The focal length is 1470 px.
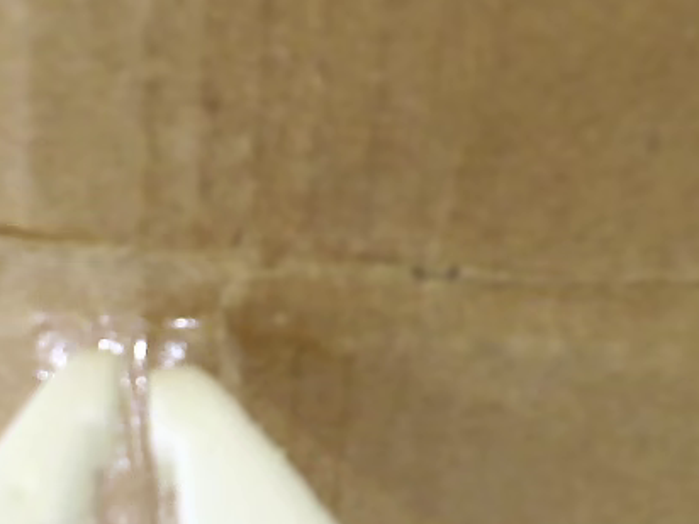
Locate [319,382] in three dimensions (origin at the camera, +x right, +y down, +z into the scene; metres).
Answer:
(-0.002, 0.009, 0.103)

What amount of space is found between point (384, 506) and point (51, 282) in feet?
0.10

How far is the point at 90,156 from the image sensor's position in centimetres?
9.6

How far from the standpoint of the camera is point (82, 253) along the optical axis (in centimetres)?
9.8

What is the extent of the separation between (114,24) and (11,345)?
2.4 centimetres

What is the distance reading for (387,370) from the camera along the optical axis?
104mm

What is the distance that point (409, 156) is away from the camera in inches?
3.85

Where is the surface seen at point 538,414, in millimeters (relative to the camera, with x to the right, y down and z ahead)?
(14, 11, 106)

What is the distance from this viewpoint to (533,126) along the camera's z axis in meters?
0.10

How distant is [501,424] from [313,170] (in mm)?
24

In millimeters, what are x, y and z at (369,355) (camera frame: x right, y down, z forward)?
(1, 7, 103)

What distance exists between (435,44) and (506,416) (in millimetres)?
28

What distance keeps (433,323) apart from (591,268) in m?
0.01

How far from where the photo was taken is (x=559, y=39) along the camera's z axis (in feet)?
0.32

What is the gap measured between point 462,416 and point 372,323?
0.01 meters

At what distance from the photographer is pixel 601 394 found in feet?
0.35

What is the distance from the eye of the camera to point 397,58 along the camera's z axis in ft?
0.31

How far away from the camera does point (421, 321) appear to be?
0.10m
